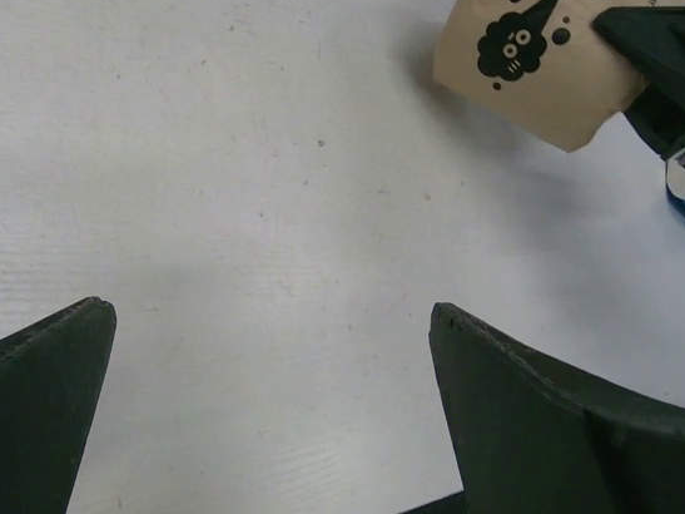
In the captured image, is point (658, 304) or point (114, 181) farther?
point (658, 304)

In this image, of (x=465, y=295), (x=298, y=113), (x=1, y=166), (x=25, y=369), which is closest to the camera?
(x=25, y=369)

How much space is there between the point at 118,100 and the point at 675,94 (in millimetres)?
293

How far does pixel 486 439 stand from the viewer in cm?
11.1

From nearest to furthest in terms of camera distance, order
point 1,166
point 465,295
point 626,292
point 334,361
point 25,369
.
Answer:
point 25,369 < point 1,166 < point 334,361 < point 465,295 < point 626,292

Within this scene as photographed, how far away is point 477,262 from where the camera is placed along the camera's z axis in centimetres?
41.0

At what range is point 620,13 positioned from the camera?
1.040ft

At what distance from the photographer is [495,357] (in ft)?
0.348

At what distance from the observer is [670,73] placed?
11.88 inches

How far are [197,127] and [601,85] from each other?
0.773 ft

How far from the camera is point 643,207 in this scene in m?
0.609

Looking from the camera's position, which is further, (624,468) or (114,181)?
(114,181)

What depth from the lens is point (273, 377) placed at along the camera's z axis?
0.281m

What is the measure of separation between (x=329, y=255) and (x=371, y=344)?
0.059 meters

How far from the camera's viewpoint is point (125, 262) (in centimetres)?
24.5

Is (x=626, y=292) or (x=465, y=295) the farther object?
(x=626, y=292)

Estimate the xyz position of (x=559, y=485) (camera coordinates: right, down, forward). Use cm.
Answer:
(3.1, 3.3, 8.2)

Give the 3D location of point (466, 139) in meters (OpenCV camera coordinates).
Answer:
(0.096, -0.092, 0.437)

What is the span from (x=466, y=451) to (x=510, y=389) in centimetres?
3.0

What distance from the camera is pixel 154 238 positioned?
0.256m

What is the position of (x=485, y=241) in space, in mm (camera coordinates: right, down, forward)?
(106, -12, 421)

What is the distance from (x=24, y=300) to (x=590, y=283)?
45.6 cm

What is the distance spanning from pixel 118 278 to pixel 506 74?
0.267 meters
